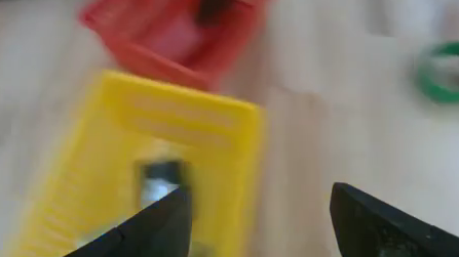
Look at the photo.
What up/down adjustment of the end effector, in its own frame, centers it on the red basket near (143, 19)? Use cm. Up: 5.8 cm.
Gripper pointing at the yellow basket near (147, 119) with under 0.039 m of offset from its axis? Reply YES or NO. NO.
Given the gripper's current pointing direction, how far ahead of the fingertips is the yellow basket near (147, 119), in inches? Roughly 5.4 in.
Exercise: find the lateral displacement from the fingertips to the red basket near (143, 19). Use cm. Left: 9.4 cm.
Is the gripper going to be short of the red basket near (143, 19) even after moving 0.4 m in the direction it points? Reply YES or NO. NO.
